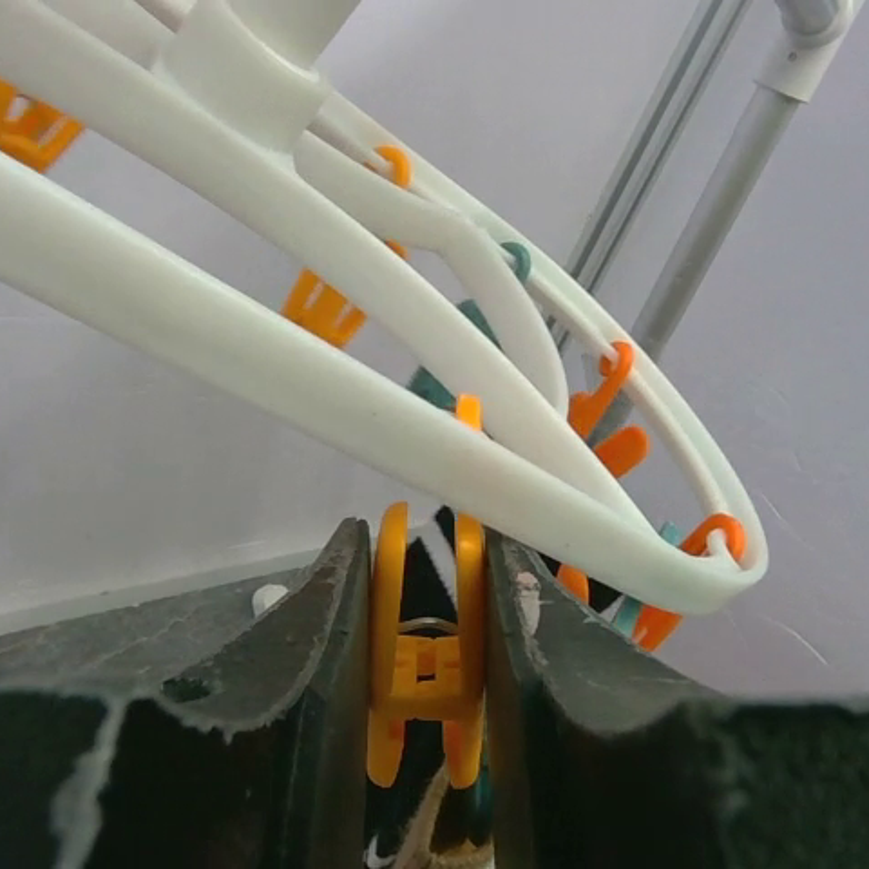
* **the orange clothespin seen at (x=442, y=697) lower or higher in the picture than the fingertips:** lower
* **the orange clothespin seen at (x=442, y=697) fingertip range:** 0.04 meters
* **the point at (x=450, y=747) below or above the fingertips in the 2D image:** below
